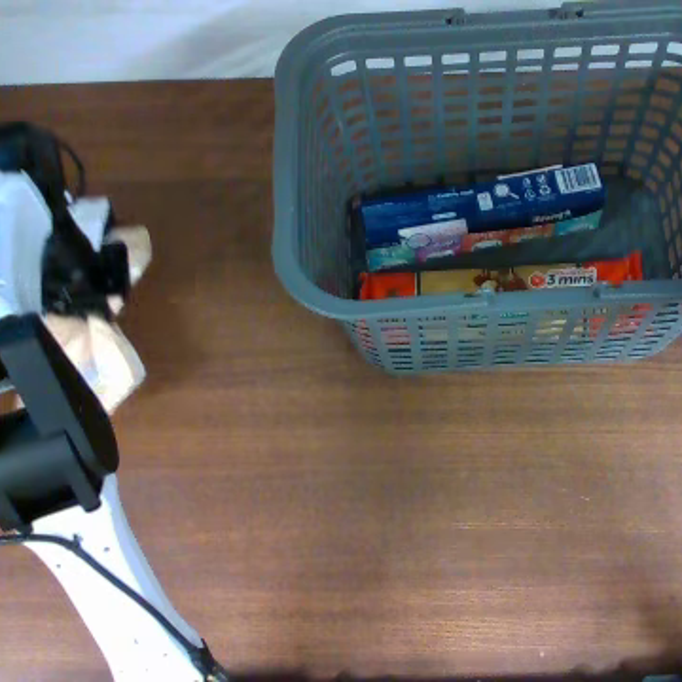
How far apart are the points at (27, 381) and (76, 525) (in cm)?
11.1
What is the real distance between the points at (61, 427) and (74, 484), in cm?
4.2
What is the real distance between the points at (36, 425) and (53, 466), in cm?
3.1
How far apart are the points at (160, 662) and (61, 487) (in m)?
0.17
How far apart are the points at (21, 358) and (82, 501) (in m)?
0.11
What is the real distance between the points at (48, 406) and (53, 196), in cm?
24.7
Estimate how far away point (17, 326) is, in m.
0.54
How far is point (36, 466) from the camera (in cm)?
55.7
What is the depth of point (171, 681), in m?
0.66
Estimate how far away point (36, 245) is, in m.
0.65
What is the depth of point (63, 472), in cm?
56.3
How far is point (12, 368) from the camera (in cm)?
53.3
